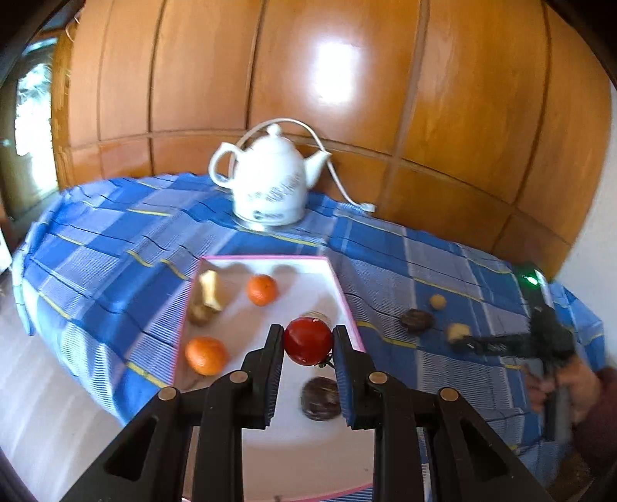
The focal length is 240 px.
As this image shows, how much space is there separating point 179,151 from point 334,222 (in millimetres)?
537

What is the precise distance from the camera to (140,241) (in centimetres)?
34.2

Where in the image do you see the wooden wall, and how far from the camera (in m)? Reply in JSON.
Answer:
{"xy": [386, 97], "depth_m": 0.410}

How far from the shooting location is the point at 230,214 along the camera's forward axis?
0.476 meters

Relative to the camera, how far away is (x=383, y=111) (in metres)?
0.433

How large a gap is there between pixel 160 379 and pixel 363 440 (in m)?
0.211

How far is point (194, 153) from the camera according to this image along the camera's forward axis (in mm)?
596

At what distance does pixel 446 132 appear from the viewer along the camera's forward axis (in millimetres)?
416

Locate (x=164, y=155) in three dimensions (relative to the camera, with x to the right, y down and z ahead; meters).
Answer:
(-0.466, -0.376, 0.611)

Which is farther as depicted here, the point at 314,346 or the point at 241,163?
the point at 241,163

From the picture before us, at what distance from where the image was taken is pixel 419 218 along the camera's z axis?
566mm

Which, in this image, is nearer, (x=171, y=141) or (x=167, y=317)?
(x=167, y=317)

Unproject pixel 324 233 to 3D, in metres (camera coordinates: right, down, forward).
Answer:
(0.034, -0.072, 0.463)

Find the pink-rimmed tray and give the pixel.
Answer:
(349, 305)

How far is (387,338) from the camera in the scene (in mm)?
282

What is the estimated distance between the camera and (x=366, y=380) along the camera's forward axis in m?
0.072

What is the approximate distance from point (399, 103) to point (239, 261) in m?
0.483

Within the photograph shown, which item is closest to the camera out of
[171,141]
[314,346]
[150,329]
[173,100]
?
[314,346]

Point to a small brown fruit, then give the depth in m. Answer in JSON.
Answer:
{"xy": [199, 315], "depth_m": 0.246}

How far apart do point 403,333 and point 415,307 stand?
64mm
